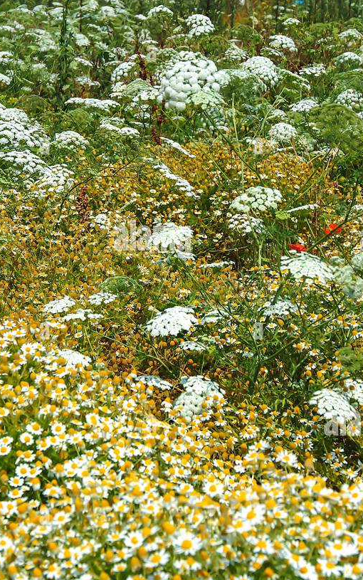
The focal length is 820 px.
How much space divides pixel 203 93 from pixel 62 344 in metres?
2.09

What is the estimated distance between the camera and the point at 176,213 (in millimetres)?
6105

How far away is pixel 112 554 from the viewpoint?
231 centimetres

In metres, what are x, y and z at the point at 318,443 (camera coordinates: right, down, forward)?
(0.67, 0.74, 4.01)

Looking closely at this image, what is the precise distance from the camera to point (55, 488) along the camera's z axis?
104 inches

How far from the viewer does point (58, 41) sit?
9.63 meters

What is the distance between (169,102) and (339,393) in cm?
326

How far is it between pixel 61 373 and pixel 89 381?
215mm

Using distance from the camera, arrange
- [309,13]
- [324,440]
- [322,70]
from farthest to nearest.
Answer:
[309,13], [322,70], [324,440]

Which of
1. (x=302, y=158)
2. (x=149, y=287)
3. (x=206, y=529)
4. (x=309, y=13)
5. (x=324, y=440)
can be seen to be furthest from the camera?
(x=309, y=13)

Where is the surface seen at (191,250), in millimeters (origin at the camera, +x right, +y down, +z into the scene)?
(74, -289, 5892)

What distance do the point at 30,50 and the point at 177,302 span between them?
6227mm

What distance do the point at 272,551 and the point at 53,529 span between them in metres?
0.69

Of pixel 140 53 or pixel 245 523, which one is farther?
pixel 140 53

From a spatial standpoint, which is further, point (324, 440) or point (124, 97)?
point (124, 97)

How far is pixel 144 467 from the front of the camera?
306 centimetres

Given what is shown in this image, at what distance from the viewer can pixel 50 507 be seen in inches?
105

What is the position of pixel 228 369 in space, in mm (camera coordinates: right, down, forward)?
(261, 440, 4531)

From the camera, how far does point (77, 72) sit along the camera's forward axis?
9836 millimetres

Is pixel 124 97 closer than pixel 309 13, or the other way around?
pixel 124 97

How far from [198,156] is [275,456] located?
160 inches

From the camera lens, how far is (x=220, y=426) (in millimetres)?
3968

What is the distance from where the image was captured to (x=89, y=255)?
5.77 m
